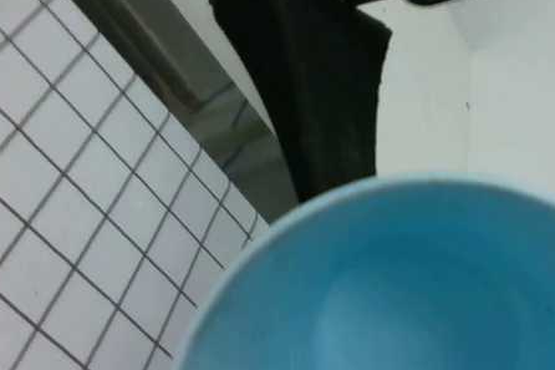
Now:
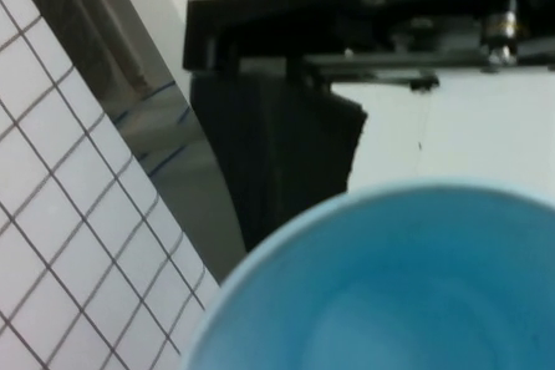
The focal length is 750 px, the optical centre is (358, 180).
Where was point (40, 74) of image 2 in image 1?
[108, 84]
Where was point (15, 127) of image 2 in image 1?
[95, 134]
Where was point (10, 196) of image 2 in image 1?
[101, 195]
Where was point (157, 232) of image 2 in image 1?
[234, 214]
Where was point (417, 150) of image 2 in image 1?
[464, 111]
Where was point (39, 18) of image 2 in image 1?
[98, 34]
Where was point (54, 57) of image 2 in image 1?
[117, 68]
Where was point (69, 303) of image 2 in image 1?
[167, 285]
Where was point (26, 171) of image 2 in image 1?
[111, 172]
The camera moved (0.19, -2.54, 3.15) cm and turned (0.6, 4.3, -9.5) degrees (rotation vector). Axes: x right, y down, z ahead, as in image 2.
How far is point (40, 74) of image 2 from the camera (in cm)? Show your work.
Match in image 1: (108, 84)
Lens distortion: small
Corrected for the turn = (108, 84) rotated by (-0.6, -4.3, 9.5) degrees = (64, 44)
Shift in y = 44 - 74 = -30 px
Pixels from centre = 44 - 180 = -136 px
Depth = (focal length * move down - pixels from centre * move ahead) / shift = (750 * (-2.54) - (-136) * 3.15) / (-30) = (-1905 - (-428.4)) / (-30) = -1476.6 / (-30) = 49.2 cm
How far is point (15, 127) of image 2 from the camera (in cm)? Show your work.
Match in image 1: (95, 134)
Lens distortion: small
Corrected for the turn = (95, 134) rotated by (-0.6, -4.3, 9.5) degrees = (42, 92)
Shift in y = 92 - 127 = -35 px
Pixels from centre = 92 - 180 = -88 px
Depth = (focal length * move down - pixels from centre * move ahead) / shift = (750 * (-2.54) - (-88) * 3.15) / (-35) = (-1905 - (-277.2)) / (-35) = -1627.8 / (-35) = 46.5 cm
